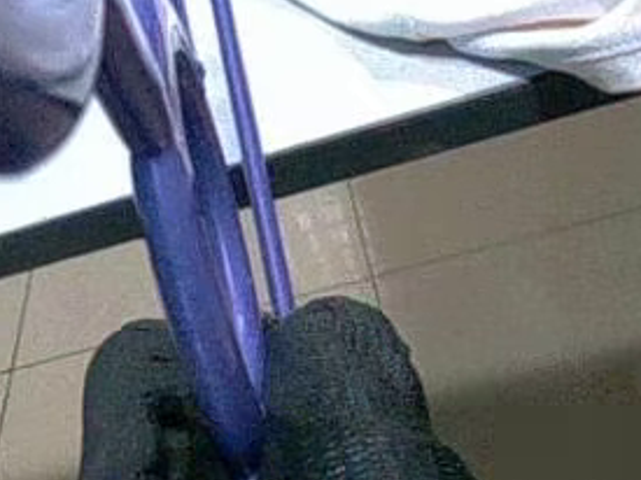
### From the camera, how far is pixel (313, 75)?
0.302 m

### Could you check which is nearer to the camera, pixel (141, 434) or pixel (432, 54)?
pixel (141, 434)

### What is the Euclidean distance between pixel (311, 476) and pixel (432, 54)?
0.242 m

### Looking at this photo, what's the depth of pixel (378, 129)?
0.274 m

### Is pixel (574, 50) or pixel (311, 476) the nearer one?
pixel (311, 476)

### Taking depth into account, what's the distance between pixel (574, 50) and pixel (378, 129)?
0.055 m

